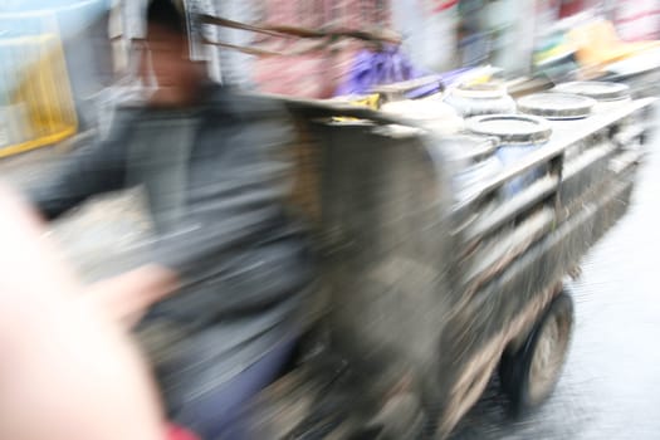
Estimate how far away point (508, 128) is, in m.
2.16
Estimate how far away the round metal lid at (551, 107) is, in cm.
257.2
